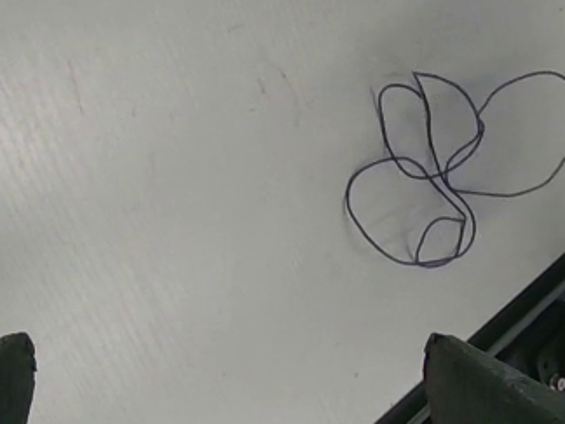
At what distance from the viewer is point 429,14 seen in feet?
1.493

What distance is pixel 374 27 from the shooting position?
42.6 cm

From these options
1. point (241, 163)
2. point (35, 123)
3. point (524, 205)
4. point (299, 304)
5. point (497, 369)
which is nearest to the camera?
point (497, 369)

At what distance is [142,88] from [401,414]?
11.17 inches

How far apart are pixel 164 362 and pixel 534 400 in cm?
27.3

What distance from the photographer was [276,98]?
0.386 m

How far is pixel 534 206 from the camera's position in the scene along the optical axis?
0.541 metres

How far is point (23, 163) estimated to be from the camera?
0.994 feet

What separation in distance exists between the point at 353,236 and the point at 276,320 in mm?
74

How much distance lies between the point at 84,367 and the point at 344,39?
23.7 centimetres

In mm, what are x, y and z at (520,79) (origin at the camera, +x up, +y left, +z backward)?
(95, -172, -518)

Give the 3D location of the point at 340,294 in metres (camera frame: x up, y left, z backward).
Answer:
(-0.051, -0.036, -0.426)

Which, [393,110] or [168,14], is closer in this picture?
[168,14]

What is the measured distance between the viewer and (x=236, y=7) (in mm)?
366

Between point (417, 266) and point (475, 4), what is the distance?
0.180m

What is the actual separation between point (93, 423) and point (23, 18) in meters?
0.194

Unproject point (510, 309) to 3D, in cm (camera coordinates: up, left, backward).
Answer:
(-7.6, -17.5, -53.5)

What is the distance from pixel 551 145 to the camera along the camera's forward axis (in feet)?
1.800

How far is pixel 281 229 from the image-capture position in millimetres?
394

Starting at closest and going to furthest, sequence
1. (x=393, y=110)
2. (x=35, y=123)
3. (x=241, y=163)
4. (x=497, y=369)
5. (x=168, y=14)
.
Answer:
(x=497, y=369) < (x=35, y=123) < (x=168, y=14) < (x=241, y=163) < (x=393, y=110)

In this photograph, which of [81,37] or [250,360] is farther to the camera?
[250,360]

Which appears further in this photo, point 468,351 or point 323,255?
point 323,255

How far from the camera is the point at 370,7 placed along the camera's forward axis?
424mm
